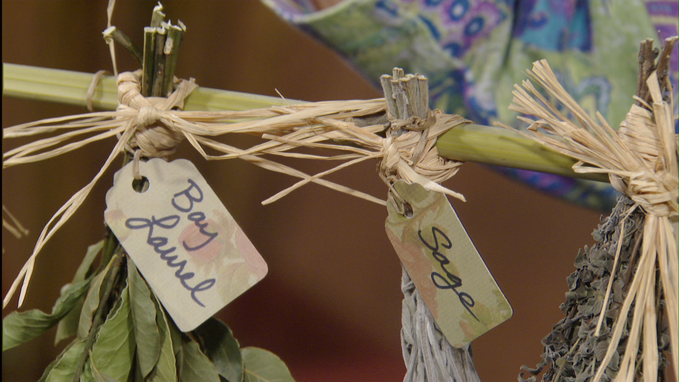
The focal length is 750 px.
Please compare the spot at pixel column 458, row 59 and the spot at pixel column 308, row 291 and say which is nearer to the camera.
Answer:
spot at pixel column 458, row 59
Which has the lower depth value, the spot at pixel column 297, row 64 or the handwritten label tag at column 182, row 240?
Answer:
handwritten label tag at column 182, row 240
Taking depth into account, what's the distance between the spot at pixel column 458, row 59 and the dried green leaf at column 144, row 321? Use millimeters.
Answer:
177
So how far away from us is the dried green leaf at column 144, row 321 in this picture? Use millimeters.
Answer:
322
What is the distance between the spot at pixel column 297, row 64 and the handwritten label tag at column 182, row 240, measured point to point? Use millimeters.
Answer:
128
